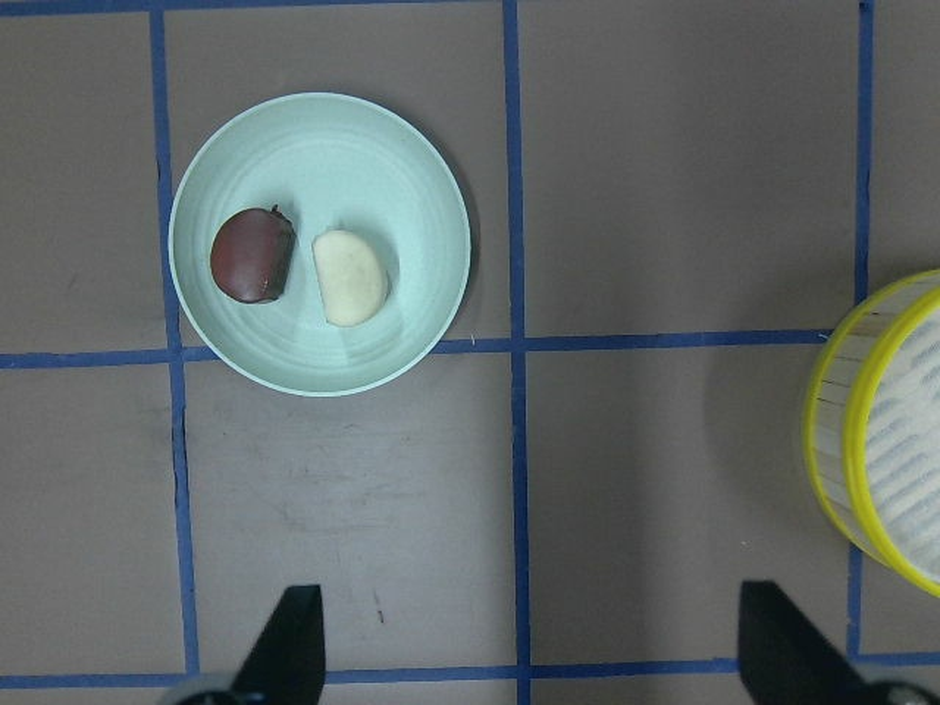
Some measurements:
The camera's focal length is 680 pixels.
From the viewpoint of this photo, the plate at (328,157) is 18 inches away.
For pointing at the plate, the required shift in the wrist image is up.
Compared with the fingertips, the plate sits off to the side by 4 inches to the left.
